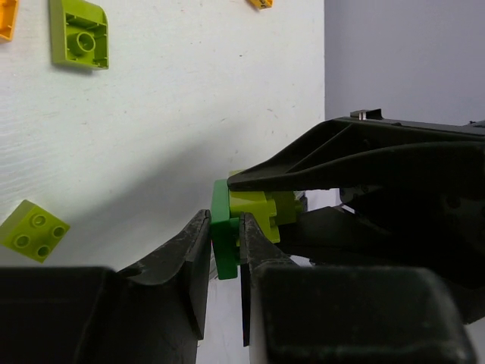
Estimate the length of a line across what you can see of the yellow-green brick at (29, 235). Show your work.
True size ≈ 3.1 cm
Edge pixels: (19, 251), (45, 211)
Size in pixels = √((45 - 19)² + (251 - 211)²) = 48 px
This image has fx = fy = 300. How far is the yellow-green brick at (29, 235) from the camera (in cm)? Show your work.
Depth = focal length · true size / size in pixels = 300 · 3.1 / 48 = 19.4 cm
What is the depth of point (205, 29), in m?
0.326
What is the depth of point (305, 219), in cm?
19.3
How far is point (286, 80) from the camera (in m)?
0.491
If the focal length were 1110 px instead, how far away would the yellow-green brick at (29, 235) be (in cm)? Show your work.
Depth = focal length · true size / size in pixels = 1110 · 3.1 / 48 = 71.7 cm
